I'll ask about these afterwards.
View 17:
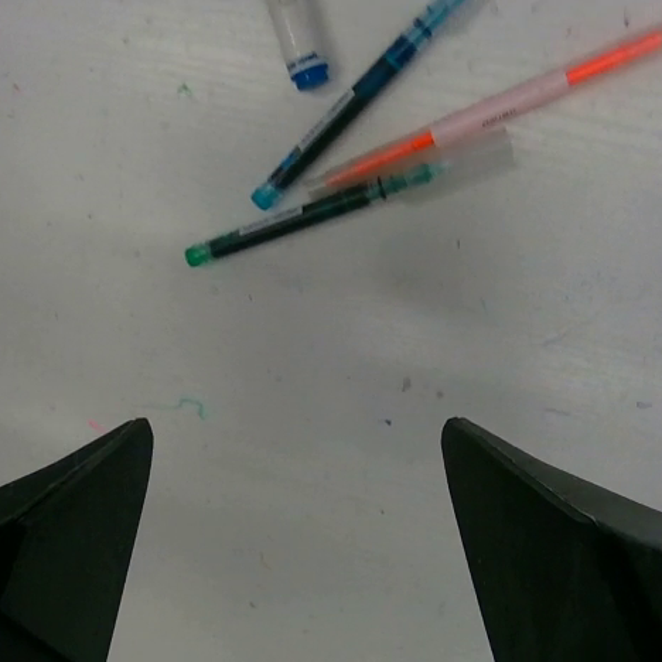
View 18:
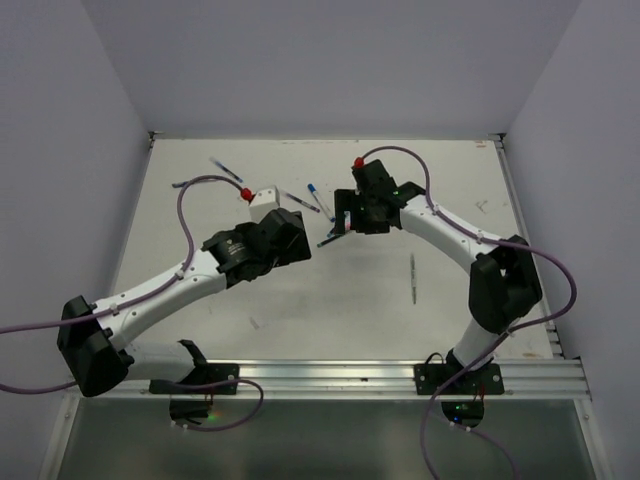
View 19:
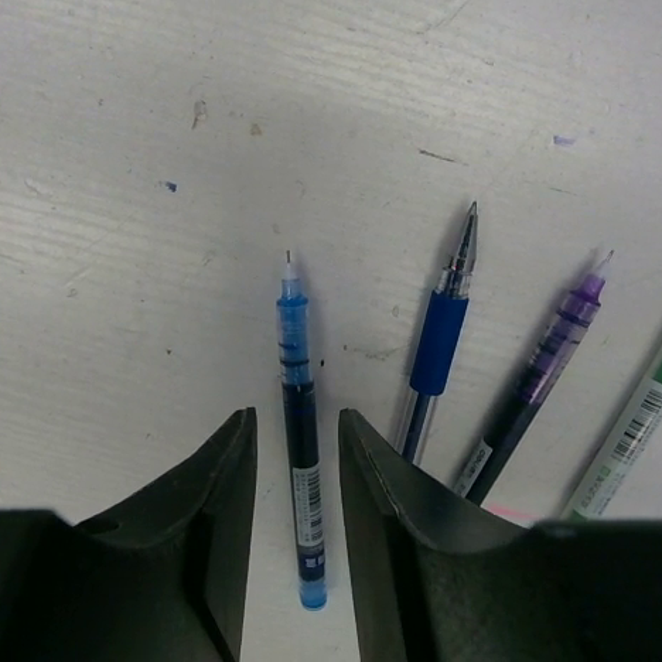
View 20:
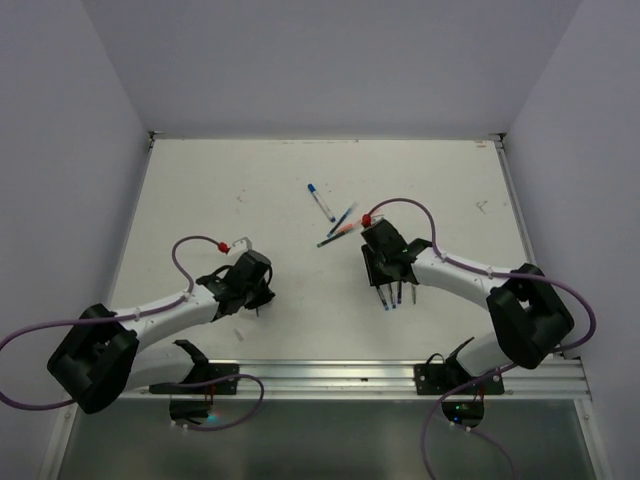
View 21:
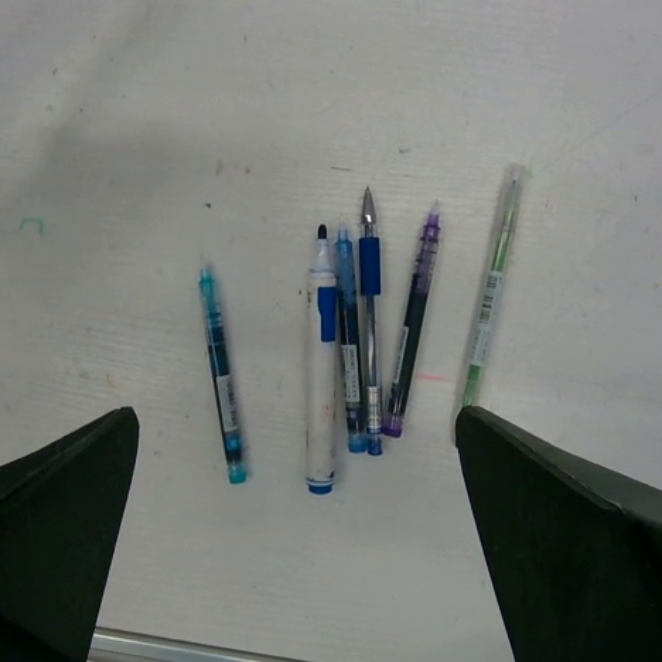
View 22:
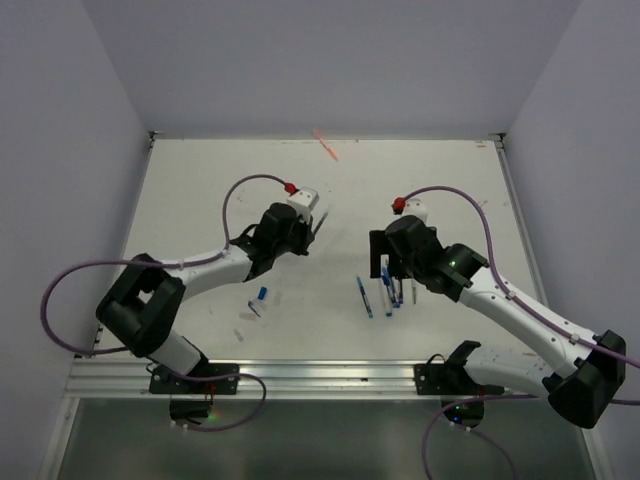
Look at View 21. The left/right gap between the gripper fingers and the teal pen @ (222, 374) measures 40 mm to the left.
